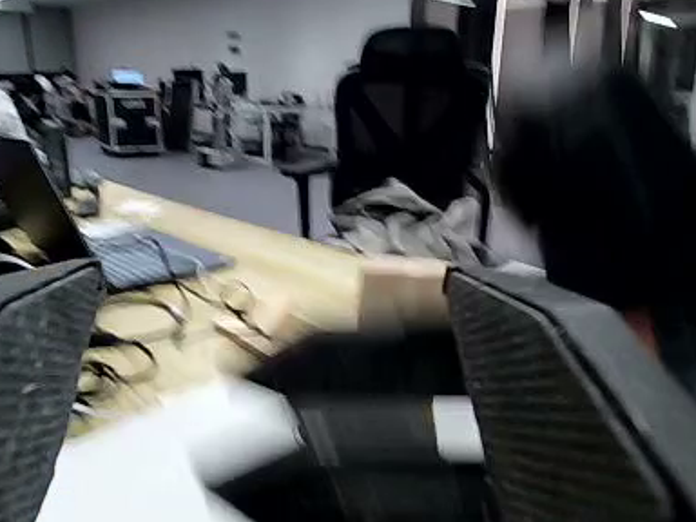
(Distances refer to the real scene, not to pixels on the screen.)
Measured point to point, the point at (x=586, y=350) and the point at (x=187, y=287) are 80.1 cm apart.
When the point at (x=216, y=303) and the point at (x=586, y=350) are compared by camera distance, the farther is the point at (x=216, y=303).
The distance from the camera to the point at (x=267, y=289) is 84.1 cm.
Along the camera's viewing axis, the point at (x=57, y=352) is 7.6 cm out.
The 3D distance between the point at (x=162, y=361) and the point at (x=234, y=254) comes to 41.7 cm.
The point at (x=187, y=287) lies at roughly 81.9 cm from the camera.
